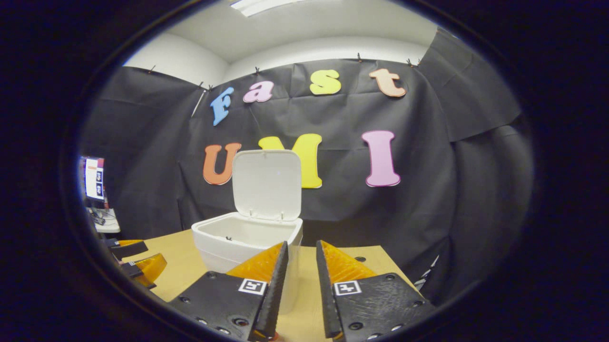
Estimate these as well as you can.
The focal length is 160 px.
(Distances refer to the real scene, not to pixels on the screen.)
> Between pixel column 337, row 131 and pixel column 399, row 198, how far is it? Round it. Reply in plain English.
19 in
> Looking at this photo, would you say pixel column 205, row 268 is nearer to the camera than pixel column 372, row 185? (Y/N)
Y.
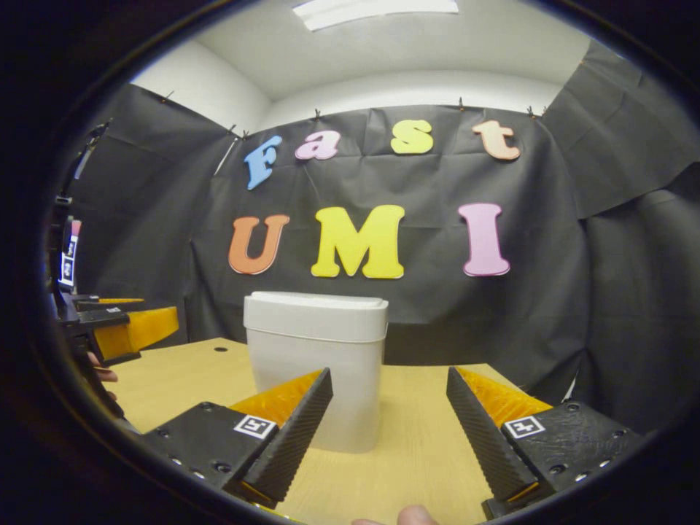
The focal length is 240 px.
> Between pixel column 583, row 254 and pixel column 329, row 273, how far is it? Round it. Reply in plain English.
39 in
> Looking at this photo, would you say pixel column 348, row 182 is nearer to the camera than pixel column 494, row 203? (Y/N)
N.
